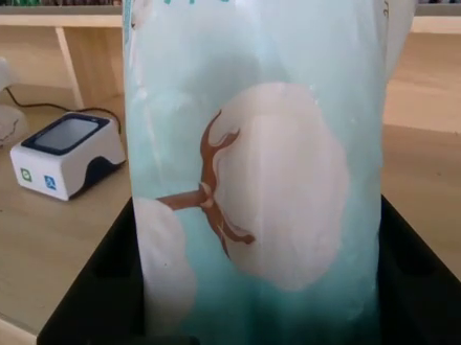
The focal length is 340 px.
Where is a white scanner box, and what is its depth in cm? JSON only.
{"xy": [72, 153], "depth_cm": 41.9}
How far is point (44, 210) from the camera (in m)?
0.422
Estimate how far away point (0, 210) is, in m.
0.425
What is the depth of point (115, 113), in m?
0.687
